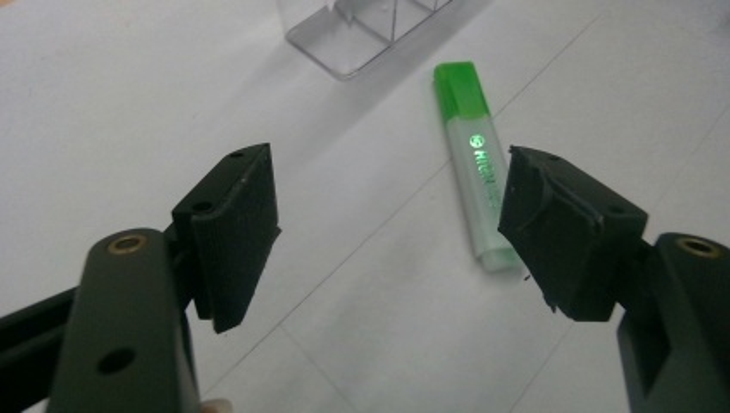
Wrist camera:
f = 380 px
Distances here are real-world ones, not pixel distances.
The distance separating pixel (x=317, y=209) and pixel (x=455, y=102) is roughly 0.093 m.
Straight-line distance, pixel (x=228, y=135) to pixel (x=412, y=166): 0.104 m.
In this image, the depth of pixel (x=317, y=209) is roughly 0.190 m.
